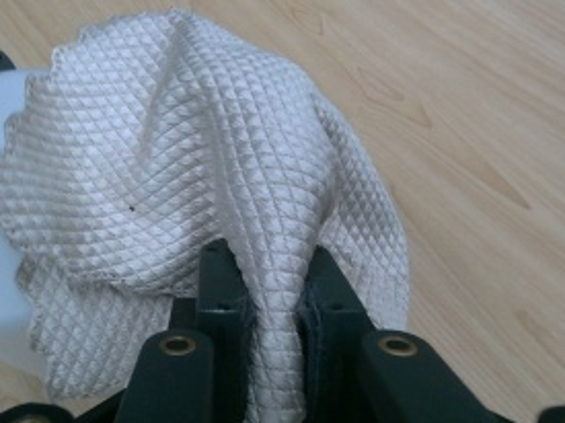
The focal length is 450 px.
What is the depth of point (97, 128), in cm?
10.3
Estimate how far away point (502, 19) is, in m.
0.303
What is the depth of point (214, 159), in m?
0.097
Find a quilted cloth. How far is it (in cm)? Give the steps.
Pixel: (183, 146)
Edges: (102, 392), (291, 64)
Size in pixels = √((291 − 102)² + (392 − 64)²) = 379 px
Physical size ≈ 9.0 cm
Depth = focal length × physical size ÷ size in pixels = 450 × 9.0 ÷ 379 = 10.7 cm
